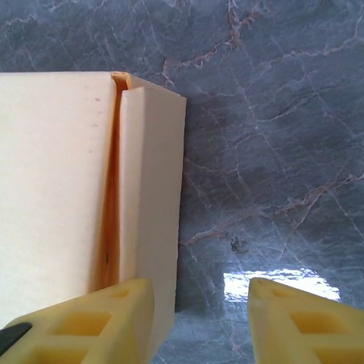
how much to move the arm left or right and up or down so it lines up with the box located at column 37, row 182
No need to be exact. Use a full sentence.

Lining the jaws up with the box located at column 37, row 182 requires a translation of 5 cm left and 3 cm up.

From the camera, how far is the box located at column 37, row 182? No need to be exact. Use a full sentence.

The distance between the camera and the box located at column 37, row 182 comes out to 9 cm.

